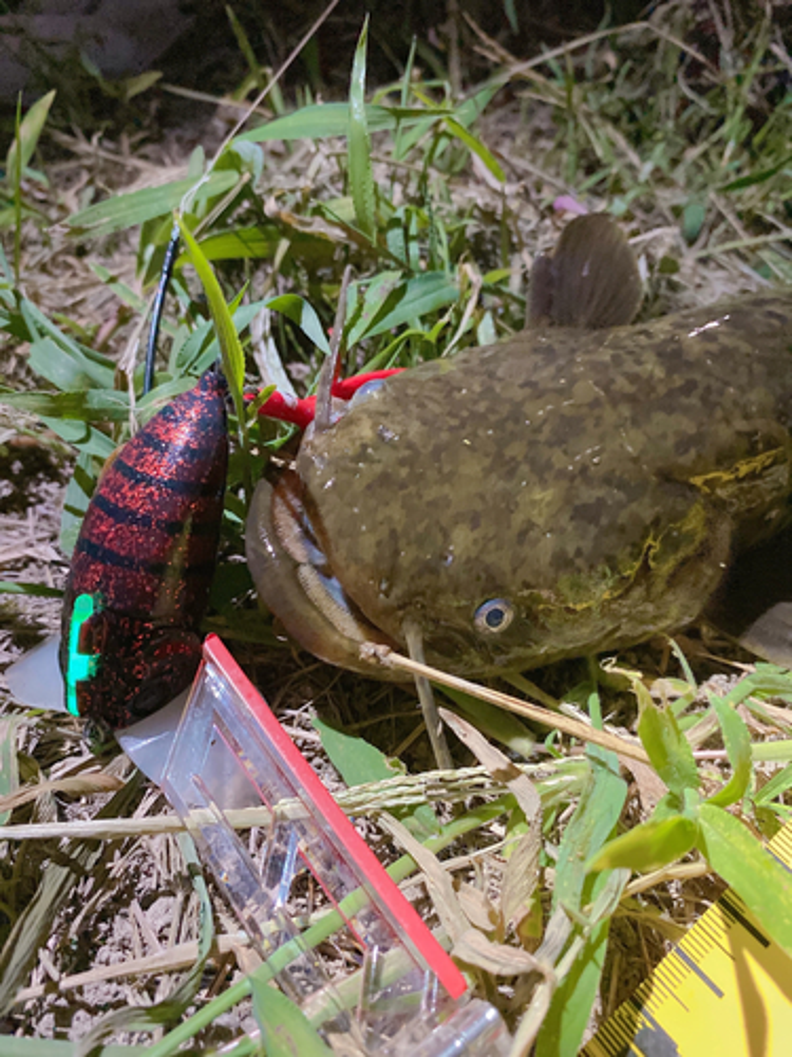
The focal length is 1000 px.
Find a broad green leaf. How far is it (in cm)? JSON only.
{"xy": [360, 144], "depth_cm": 22.3}
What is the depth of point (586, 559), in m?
0.18
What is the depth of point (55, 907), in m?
0.17
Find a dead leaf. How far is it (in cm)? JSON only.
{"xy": [529, 808], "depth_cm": 16.9}
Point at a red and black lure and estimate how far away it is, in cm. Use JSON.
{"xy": [148, 561], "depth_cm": 17.8}
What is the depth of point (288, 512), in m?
0.19
